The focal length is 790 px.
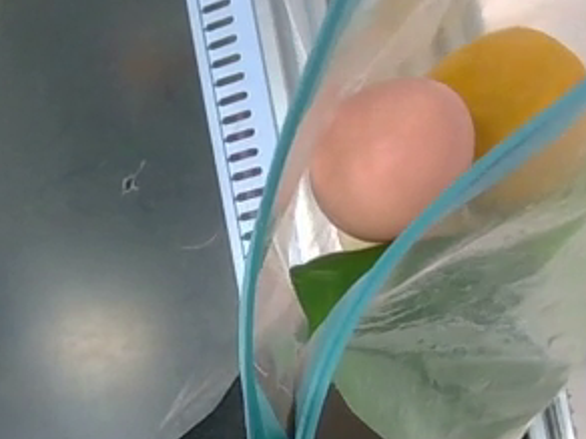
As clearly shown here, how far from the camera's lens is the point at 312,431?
0.310 ft

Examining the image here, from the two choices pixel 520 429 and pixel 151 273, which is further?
pixel 151 273

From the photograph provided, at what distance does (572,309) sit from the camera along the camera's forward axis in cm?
36.3

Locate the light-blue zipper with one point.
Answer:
[255,299]

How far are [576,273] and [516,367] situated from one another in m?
0.053

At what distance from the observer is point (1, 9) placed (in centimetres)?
50.8

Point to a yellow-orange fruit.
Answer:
(520, 89)

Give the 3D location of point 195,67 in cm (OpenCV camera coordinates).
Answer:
(-5.5, -8.6, 45.0)

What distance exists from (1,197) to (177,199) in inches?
5.16

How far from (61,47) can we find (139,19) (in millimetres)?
58

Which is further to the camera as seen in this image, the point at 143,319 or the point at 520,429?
the point at 143,319

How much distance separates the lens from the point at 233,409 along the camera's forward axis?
4.09 inches

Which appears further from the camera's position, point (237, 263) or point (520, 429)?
point (237, 263)

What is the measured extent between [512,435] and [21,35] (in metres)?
0.377

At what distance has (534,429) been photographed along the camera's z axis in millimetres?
365

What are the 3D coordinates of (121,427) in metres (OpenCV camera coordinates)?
(-0.102, 0.124, 0.458)

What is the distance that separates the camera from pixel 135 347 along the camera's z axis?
456 mm

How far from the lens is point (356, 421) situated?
0.100 metres

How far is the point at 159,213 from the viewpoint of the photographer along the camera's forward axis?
0.454 meters
